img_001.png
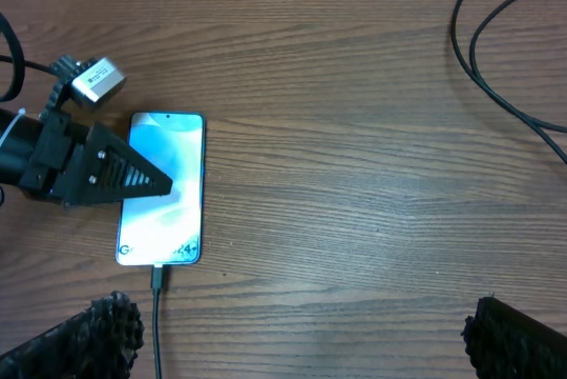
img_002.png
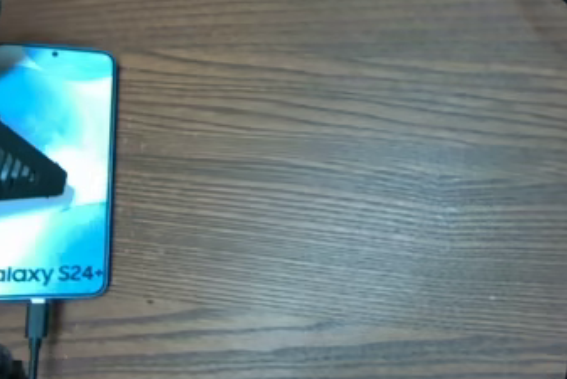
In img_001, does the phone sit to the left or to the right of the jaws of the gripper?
left
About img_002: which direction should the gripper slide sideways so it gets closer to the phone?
left
